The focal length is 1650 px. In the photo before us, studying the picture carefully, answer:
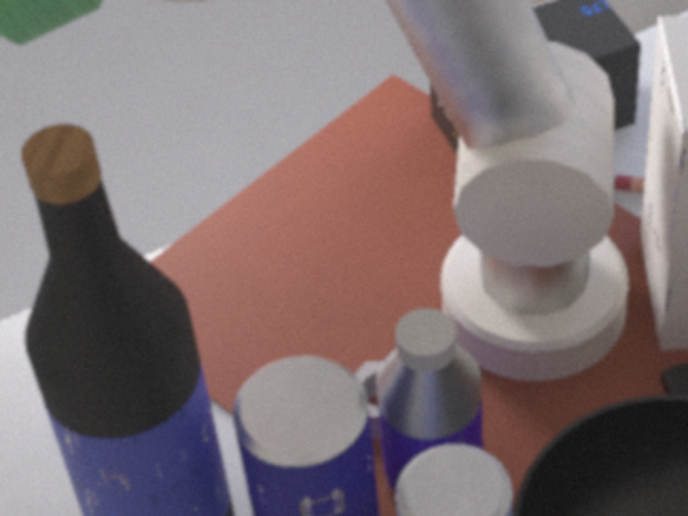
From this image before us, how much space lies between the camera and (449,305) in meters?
0.960

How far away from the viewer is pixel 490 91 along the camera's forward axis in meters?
0.819

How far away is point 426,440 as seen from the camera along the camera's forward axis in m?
0.845

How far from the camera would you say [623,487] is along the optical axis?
884mm

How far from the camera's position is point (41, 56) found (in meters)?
2.507

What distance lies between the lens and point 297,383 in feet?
2.684

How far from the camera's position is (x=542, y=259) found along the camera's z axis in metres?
0.888
